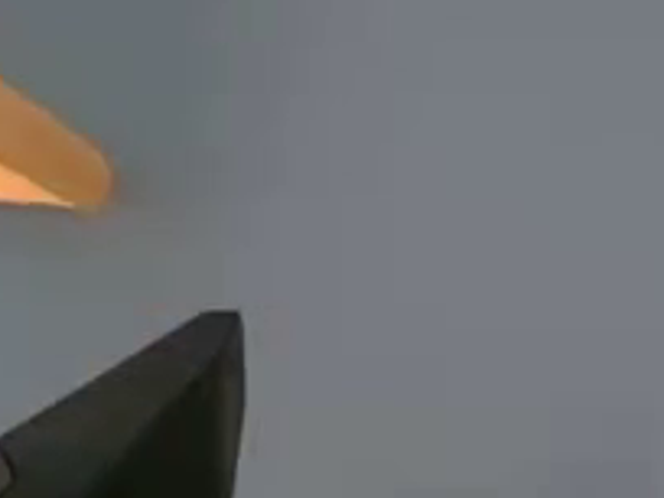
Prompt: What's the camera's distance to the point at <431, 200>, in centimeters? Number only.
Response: 39.9

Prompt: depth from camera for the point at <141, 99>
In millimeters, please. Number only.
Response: 412

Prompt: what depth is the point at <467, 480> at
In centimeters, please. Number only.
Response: 38.4

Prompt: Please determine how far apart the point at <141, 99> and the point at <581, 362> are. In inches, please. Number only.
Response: 7.7

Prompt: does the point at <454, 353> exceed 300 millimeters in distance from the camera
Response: yes

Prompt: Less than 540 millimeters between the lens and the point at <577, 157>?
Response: yes

